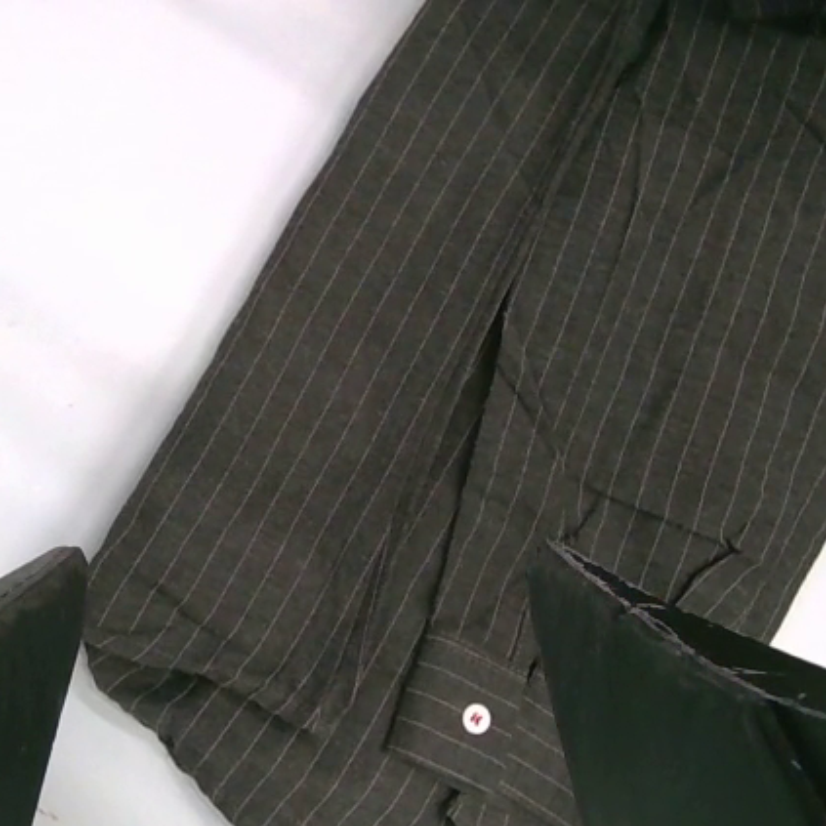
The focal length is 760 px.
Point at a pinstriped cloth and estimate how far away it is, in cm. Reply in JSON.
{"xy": [590, 293], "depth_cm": 31.8}
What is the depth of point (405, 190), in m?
0.321
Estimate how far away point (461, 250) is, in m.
0.320
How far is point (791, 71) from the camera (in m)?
0.327
